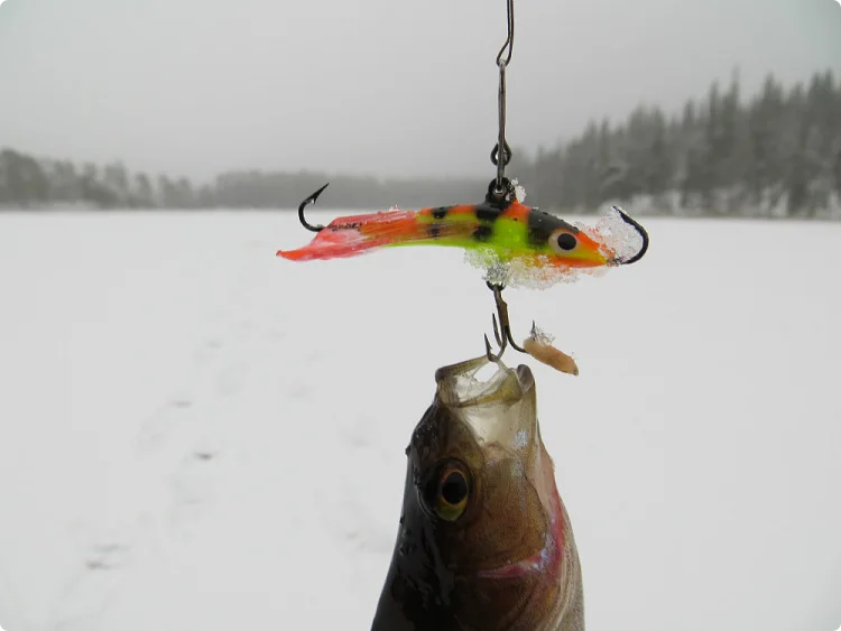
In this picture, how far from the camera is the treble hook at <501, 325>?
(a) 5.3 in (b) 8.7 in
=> a
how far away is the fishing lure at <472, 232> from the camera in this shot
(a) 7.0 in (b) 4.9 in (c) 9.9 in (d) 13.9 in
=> b
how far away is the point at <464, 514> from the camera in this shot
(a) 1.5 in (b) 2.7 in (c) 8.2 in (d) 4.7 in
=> d
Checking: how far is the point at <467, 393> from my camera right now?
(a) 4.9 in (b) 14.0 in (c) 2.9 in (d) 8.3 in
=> a
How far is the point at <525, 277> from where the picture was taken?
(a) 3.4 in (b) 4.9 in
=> b
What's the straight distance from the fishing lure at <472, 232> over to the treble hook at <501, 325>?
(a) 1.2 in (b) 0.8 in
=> b
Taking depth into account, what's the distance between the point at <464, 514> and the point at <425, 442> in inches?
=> 0.5 in
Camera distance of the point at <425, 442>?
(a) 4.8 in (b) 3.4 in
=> a
